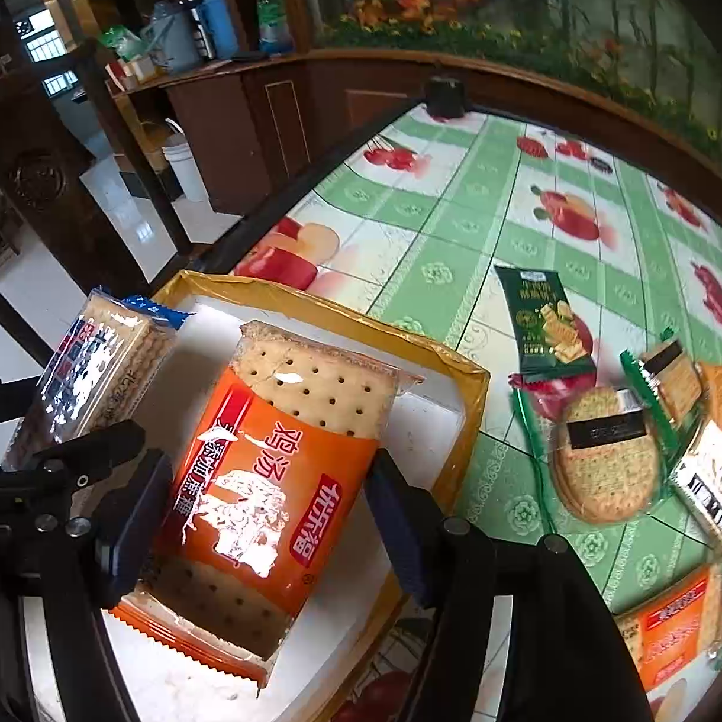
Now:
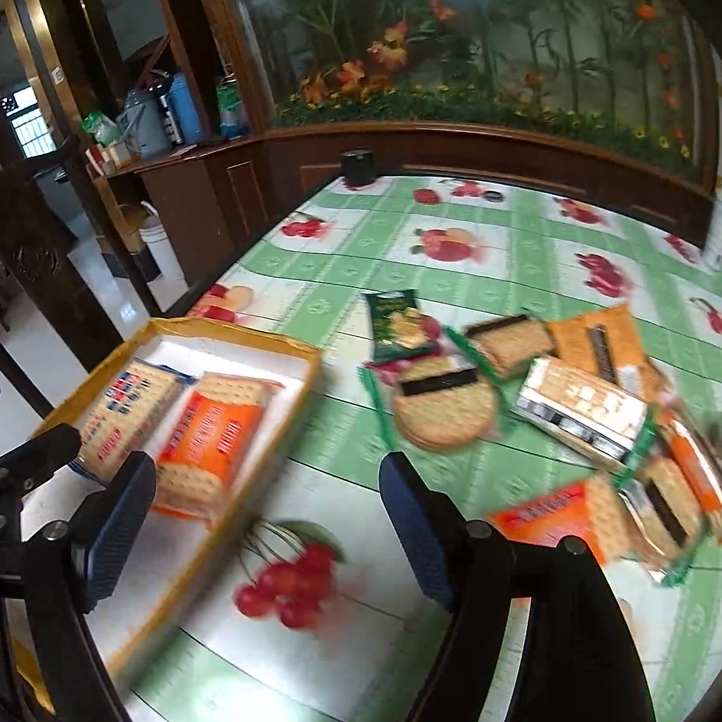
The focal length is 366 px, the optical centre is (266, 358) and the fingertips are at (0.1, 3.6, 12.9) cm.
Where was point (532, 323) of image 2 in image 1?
[684, 355]
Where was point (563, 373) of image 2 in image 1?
[720, 441]
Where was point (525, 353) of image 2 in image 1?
[688, 401]
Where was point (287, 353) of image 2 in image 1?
[437, 370]
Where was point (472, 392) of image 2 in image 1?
[639, 448]
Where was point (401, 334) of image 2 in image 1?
[556, 341]
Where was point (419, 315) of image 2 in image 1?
[571, 314]
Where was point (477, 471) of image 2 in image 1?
[624, 549]
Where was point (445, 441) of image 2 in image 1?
[609, 515]
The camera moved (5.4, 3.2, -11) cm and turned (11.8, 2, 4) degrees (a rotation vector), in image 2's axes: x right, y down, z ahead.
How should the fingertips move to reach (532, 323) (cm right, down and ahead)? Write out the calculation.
Same point in image 1: (684, 355)
Lens distortion: too large to triangulate
Estimated depth ≈ 22.9 cm
Right of the camera ≈ 20.7 cm
Down from the camera ≈ -2.8 cm
From the fingertips = (right, down, depth) - fingertips = (20.7, -2.8, 22.9) - (0.1, 3.6, 12.9) = (20.6, -6.4, 10.0) cm
Between the fingers? no
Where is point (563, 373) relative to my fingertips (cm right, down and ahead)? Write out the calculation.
Same point in image 1: (720, 441)
Lens distortion: too large to triangulate
Estimated depth ≈ 17.5 cm
Right of the camera ≈ 18.8 cm
Down from the camera ≈ 0.9 cm
From the fingertips = (right, down, depth) - fingertips = (18.8, 0.9, 17.5) - (0.1, 3.6, 12.9) = (18.7, -2.7, 4.6) cm
Between the fingers? no
